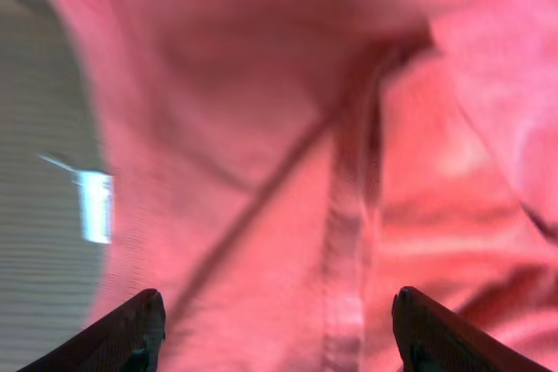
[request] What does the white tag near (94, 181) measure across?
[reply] 0.5 in, roughly.
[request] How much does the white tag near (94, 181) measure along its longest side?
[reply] It's 1.3 in long.
